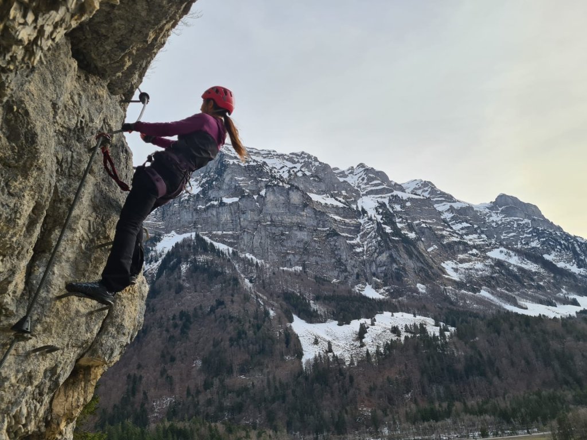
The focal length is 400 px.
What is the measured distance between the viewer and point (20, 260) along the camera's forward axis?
400 cm

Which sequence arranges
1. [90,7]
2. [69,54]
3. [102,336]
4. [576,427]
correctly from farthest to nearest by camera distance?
[576,427] → [102,336] → [69,54] → [90,7]

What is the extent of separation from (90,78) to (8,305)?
3028 mm

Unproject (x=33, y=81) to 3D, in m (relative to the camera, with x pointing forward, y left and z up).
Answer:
(3.94, 2.54, 1.36)

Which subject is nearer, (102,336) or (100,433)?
(102,336)

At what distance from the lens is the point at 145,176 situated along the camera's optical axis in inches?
195

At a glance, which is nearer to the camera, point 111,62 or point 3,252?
point 3,252

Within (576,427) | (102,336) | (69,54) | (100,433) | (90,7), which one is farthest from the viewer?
(576,427)

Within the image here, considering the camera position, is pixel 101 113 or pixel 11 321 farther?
pixel 101 113

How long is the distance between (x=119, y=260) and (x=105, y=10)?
2918 millimetres

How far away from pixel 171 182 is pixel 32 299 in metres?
2.00

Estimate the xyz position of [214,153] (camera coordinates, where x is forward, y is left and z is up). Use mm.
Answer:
(5660, 1113, 936)

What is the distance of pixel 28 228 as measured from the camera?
4.05 meters

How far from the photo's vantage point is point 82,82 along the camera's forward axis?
5.14 metres

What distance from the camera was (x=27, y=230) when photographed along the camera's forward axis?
4.04m

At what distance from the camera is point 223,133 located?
19.0ft

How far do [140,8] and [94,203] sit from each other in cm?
248

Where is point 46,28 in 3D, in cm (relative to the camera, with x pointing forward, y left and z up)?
(338, 207, 161)

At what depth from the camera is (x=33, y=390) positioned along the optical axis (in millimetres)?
4527

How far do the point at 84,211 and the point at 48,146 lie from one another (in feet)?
3.61

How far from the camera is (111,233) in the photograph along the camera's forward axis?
5.38 m

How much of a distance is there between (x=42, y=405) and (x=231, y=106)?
4.50m

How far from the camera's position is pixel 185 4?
17.5 feet
